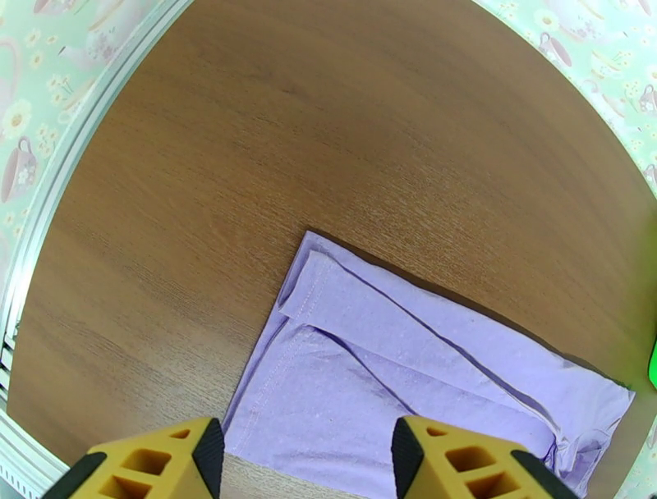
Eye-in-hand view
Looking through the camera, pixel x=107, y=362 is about 0.25 metres away.
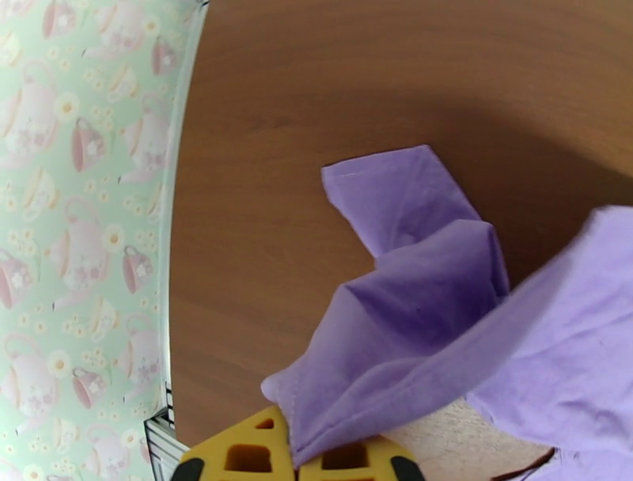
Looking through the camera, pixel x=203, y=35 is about 0.37 metres away.
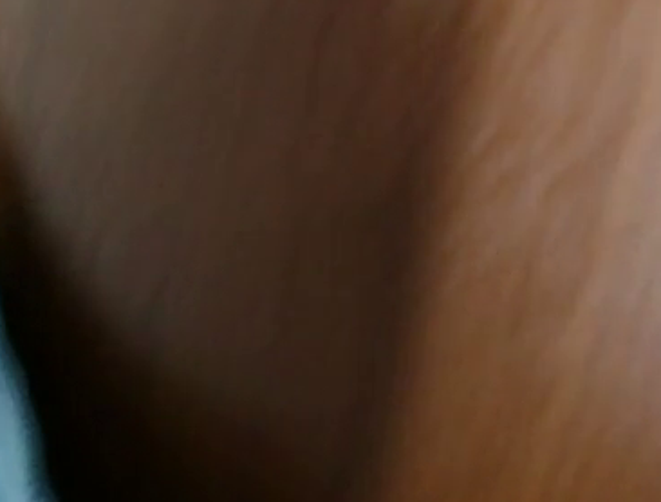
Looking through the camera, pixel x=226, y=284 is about 0.08 metres away.
